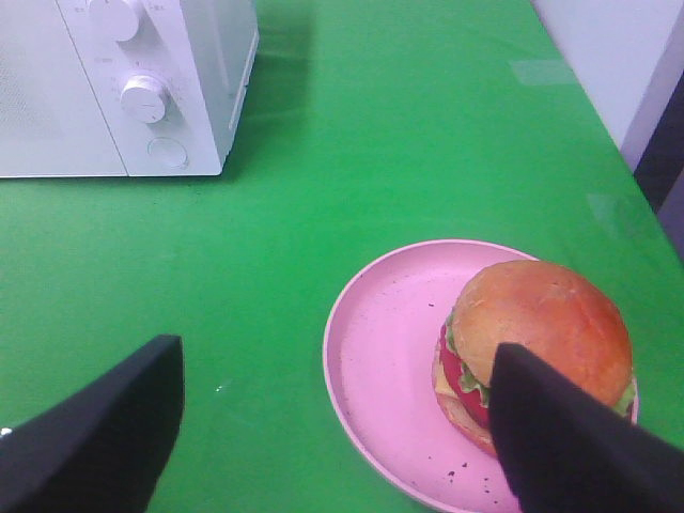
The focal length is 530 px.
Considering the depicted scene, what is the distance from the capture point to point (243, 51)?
60.3 centimetres

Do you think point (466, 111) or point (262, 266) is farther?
point (466, 111)

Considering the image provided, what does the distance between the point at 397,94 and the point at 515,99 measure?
136mm

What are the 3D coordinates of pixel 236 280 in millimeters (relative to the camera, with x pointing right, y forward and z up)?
(-90, 455, -37)

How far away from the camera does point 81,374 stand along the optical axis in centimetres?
40.2

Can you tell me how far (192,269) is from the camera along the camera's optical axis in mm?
464

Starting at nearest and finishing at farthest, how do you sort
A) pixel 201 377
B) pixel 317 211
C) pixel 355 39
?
pixel 201 377, pixel 317 211, pixel 355 39

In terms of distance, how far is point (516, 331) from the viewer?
308mm

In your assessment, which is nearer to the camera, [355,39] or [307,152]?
[307,152]

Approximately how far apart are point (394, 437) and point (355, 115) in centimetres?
36.5

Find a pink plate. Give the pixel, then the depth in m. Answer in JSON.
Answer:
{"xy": [384, 353], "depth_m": 0.403}

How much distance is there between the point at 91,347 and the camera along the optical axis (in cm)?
41.6

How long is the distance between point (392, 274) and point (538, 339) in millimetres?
157

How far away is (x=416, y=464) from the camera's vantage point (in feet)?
1.142

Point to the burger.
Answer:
(534, 347)

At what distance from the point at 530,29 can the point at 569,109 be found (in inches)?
6.73

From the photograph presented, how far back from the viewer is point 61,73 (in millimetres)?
440

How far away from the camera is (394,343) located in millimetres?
408

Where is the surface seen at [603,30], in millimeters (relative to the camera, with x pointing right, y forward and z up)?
(283, 587, 224)
